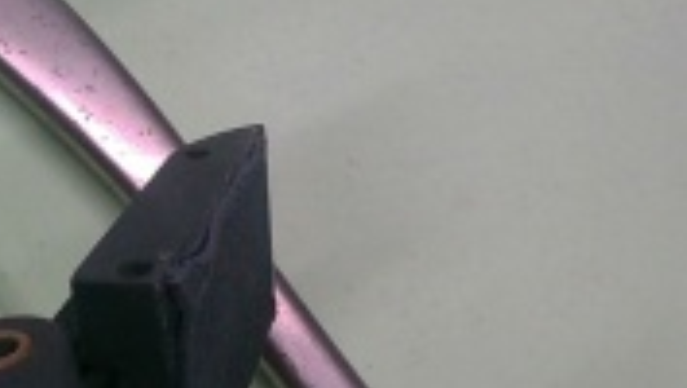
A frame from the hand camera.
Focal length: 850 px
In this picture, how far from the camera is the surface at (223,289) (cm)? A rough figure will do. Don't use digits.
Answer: eight centimetres
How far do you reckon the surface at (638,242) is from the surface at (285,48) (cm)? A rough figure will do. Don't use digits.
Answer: nine centimetres
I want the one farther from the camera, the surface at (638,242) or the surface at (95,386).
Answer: the surface at (638,242)
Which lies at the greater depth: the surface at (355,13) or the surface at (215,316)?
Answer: the surface at (355,13)
